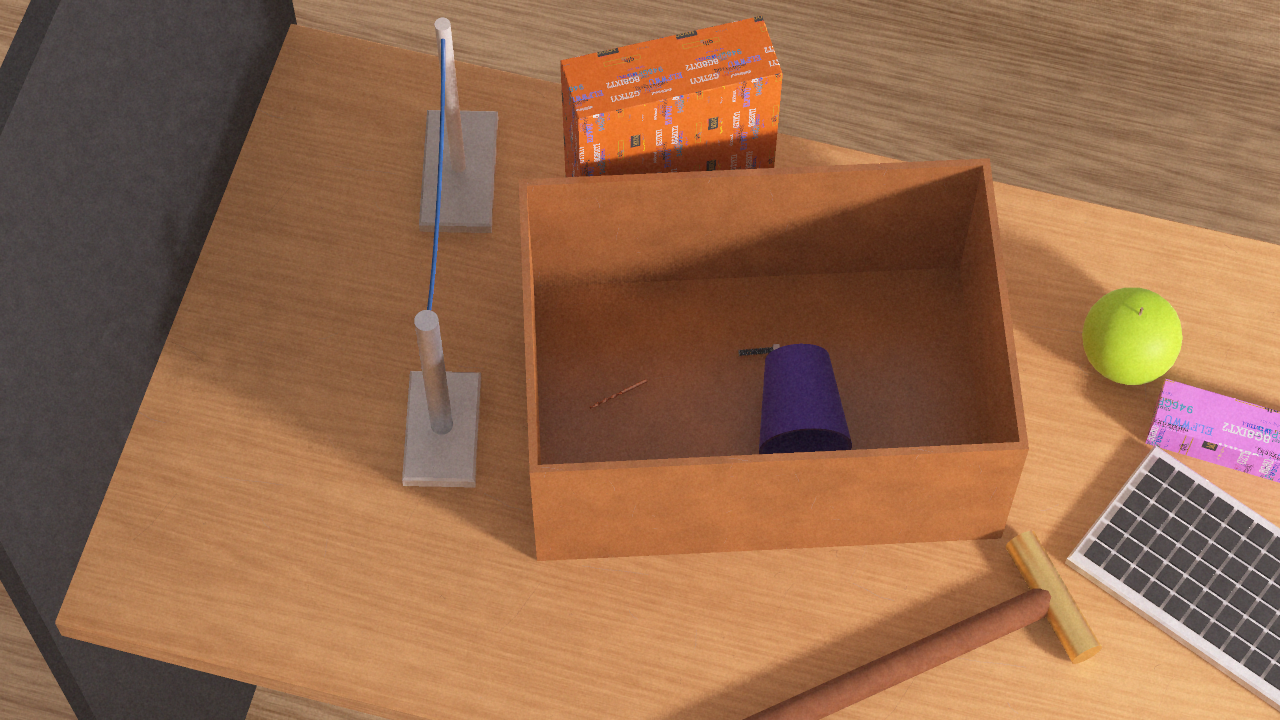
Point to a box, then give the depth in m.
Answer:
(674,104), 2.076 m

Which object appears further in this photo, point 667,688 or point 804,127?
point 804,127

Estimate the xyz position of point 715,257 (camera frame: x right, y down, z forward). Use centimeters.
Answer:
(6.4, -8.7, 221.5)

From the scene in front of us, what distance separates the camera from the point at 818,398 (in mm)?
2116

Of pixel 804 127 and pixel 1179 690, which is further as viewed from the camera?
pixel 804 127

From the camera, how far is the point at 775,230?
218.0 cm

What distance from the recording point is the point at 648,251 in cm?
220.0

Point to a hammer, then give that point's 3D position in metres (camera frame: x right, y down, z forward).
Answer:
[957, 639], at (0.252, 0.221, 2.072)

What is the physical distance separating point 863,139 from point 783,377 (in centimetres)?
108.0

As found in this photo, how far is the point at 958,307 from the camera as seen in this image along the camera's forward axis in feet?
7.333

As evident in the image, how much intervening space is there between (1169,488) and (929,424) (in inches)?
8.00

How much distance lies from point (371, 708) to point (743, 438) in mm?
379

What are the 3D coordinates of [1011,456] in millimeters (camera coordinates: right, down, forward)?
(284, 74, 1999)

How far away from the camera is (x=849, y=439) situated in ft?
6.953

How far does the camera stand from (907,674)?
2.064 metres

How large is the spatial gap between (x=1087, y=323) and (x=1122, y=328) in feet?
0.122

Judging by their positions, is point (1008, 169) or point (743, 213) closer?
point (743, 213)

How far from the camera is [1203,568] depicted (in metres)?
2.109

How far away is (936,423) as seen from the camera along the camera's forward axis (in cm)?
218.4
